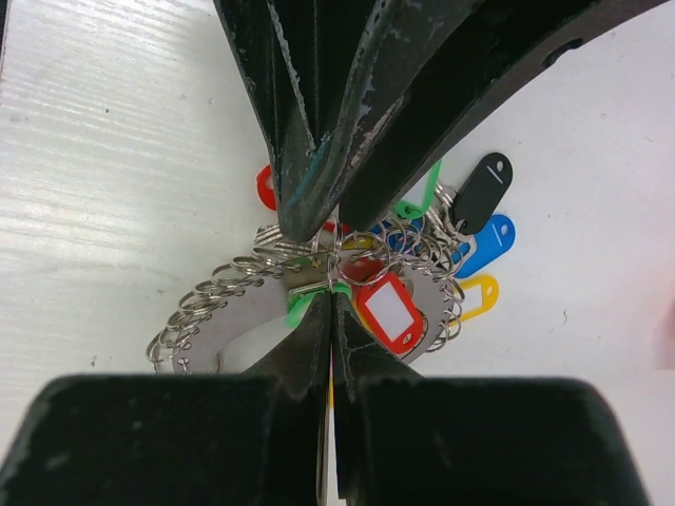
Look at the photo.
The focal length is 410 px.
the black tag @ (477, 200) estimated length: 4.8 cm
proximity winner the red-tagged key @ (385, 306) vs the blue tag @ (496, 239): The red-tagged key
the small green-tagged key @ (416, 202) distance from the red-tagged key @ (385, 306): 5.2 cm
